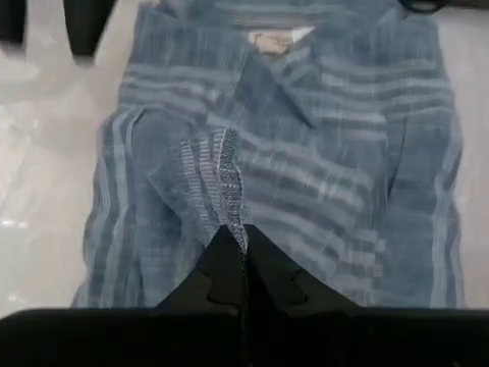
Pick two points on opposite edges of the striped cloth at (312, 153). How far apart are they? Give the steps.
True size ~ 24.9 cm
Edge pixels: (99, 154), (459, 153)
Size in pixels = sqrt((459 - 99)**2 + (154 - 153)**2) = 360 px
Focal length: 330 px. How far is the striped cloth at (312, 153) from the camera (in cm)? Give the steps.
Distance = focal length * true size / size in pixels = 330 * 24.9 / 360 = 22.8 cm
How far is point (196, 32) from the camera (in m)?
0.286
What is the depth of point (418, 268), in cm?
20.2
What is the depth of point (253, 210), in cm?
21.9
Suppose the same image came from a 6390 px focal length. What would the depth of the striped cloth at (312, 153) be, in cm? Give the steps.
Distance = focal length * true size / size in pixels = 6390 * 24.9 / 360 = 442.0 cm
